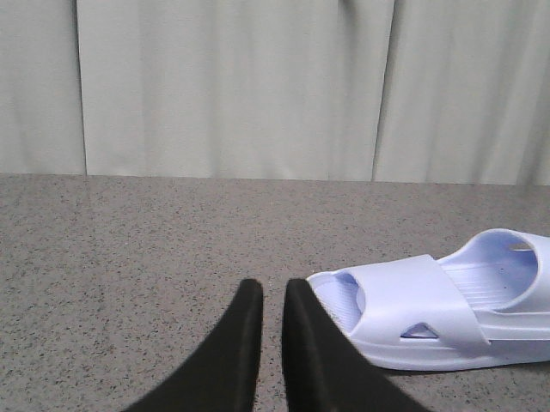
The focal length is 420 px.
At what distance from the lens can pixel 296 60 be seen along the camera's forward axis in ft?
1.99

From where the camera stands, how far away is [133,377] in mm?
305

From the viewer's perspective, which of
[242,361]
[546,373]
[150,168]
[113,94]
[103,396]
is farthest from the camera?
[150,168]

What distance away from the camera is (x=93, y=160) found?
24.39 inches

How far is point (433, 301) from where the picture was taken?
1.068 ft

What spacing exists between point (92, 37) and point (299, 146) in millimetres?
321

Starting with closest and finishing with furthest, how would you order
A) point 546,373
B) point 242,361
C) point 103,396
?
point 242,361 < point 103,396 < point 546,373

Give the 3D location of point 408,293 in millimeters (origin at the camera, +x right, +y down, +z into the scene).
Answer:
(103, 81, 331)

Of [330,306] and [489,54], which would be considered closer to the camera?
[330,306]

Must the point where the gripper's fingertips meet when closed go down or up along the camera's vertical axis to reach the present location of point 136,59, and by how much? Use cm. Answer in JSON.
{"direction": "up", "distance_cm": 20.7}

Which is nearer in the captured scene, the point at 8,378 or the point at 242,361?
the point at 242,361

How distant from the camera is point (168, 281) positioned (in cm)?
41.0

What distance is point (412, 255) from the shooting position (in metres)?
0.49

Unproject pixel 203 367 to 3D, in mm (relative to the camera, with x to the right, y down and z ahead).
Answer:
(-12, 30, 71)

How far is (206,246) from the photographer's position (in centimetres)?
47.3

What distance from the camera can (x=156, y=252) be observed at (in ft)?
1.49

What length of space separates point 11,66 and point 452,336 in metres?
0.59

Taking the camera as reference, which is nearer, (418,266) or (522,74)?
(418,266)

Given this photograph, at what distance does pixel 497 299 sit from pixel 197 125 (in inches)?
17.43

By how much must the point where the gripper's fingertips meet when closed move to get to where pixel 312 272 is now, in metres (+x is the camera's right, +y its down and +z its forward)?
(0.039, 0.055, 0.328)

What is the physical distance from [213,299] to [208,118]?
1.034ft

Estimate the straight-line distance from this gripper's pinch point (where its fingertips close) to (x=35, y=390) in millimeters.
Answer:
256

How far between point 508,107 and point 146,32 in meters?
0.56

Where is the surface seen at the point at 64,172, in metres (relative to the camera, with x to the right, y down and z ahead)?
(-0.307, -0.025, 0.622)

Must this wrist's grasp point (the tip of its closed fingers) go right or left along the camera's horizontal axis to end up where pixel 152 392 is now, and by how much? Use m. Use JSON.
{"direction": "left", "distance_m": 0.018}

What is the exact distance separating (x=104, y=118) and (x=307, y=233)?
1.074 feet

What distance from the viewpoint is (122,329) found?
0.35 metres
